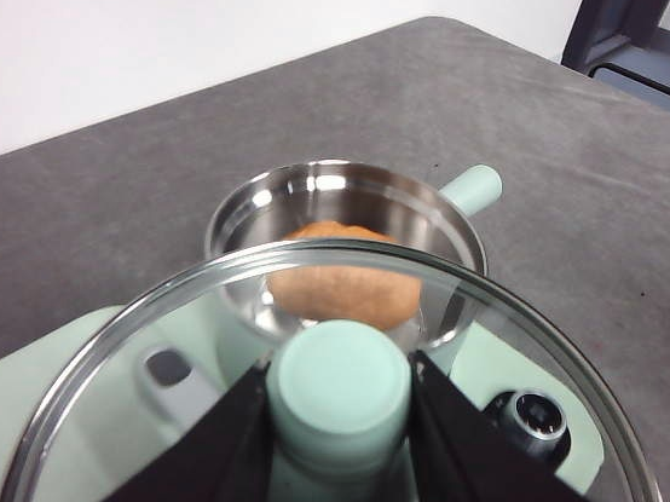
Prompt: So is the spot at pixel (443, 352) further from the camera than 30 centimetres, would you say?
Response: no

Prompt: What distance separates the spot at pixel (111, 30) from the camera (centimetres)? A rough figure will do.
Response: 57 centimetres

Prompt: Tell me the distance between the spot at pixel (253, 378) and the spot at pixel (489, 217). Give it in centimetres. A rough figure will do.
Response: 49 centimetres

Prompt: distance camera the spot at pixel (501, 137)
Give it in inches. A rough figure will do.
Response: 27 inches

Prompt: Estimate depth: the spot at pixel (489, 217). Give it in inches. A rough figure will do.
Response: 22 inches

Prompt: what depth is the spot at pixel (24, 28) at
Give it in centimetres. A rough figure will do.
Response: 51 centimetres

